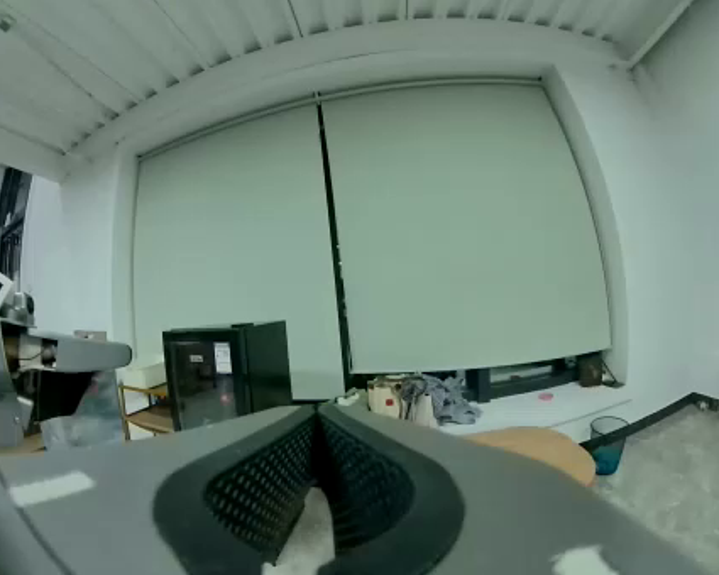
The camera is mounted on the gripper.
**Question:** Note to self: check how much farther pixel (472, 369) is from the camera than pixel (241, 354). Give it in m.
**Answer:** 0.74m

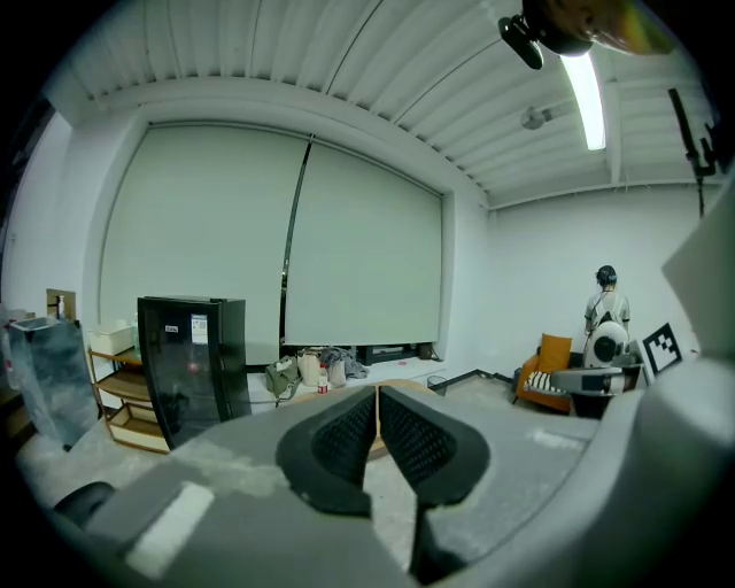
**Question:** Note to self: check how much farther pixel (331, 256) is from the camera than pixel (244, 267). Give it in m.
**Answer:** 0.35m

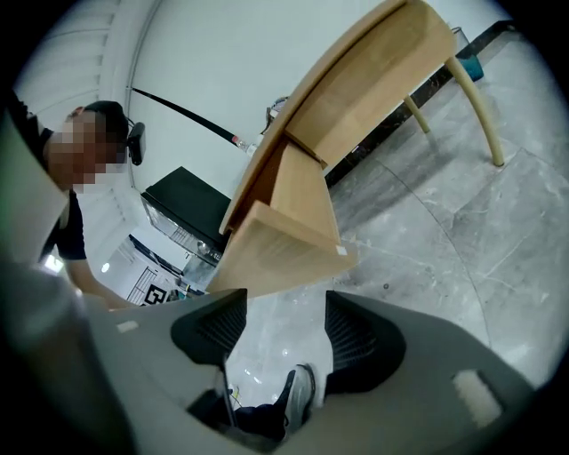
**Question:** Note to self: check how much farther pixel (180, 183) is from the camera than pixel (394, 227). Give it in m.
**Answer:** 0.37m

